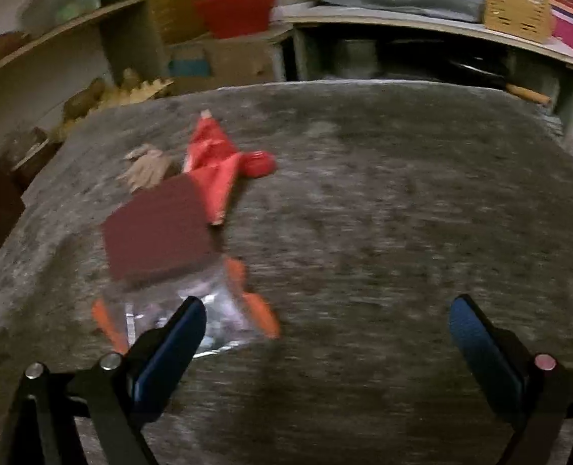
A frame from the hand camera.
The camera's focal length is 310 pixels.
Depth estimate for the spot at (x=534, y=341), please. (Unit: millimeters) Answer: 127 mm
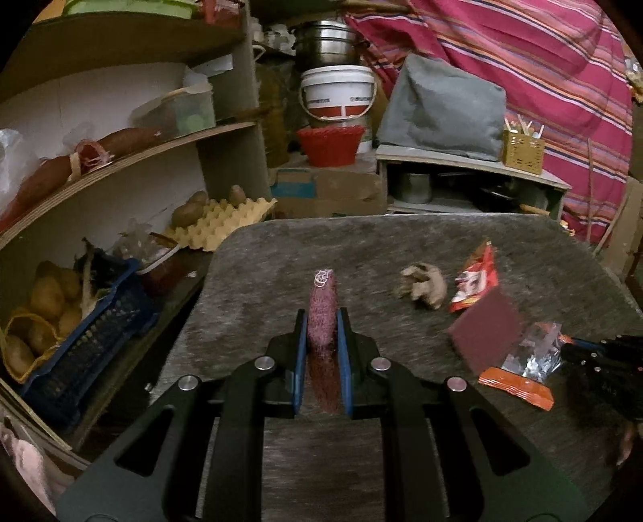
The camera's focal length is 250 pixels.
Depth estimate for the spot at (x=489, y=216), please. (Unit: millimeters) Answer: 432 mm
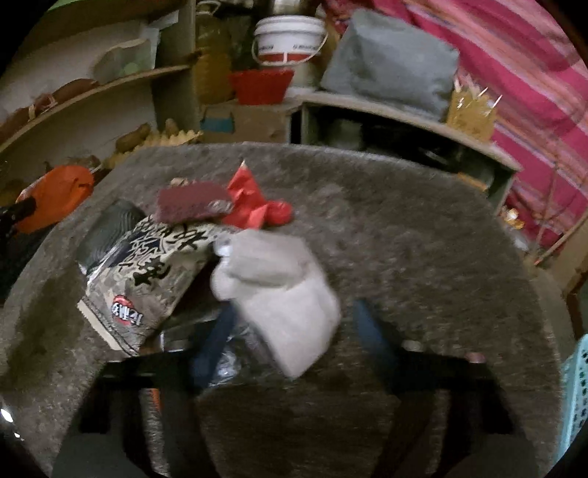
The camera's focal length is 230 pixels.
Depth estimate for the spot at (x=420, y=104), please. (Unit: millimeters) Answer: 548 mm
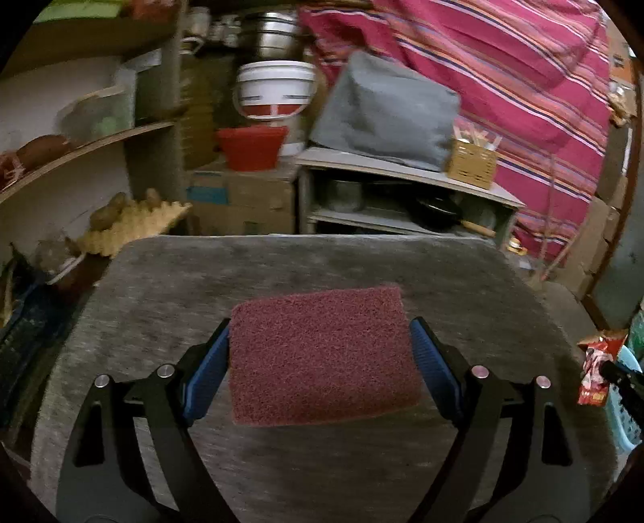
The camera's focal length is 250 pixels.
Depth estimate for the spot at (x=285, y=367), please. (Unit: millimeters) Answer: 91 mm
